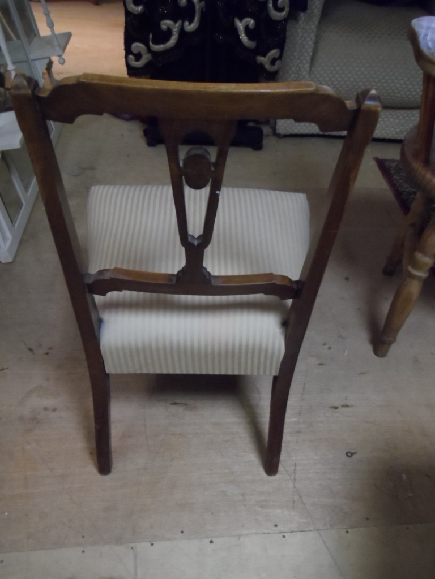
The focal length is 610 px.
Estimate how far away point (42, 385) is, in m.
1.554
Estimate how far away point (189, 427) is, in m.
1.479
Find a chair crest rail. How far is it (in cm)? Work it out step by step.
Pixel: (192, 101)
Opposite edges: (14, 90), (355, 106)
Apparent size = √((355 - 14)² + (106 - 90)²) = 341 px
True size ≈ 45.7 cm
Depth = focal length · true size / apparent size = 610 · 45.7 / 341 = 81.8 cm
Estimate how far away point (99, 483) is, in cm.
138.1
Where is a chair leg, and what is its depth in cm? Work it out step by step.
Pixel: (102, 419)
Opposite edges: (101, 364), (104, 474)
Apparent size = √((104 - 101)² + (474 - 364)²) = 110 px
True size ≈ 23.3 cm
Depth = focal length · true size / apparent size = 610 · 23.3 / 110 = 129.2 cm
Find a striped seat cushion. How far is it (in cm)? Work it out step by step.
Pixel: (195, 318)
Opposite edges: (96, 297), (301, 266)
Apparent size = √((301 - 96)² + (297 - 266)²) = 207 px
True size ≈ 40.1 cm
Depth = focal length · true size / apparent size = 610 · 40.1 / 207 = 118.2 cm
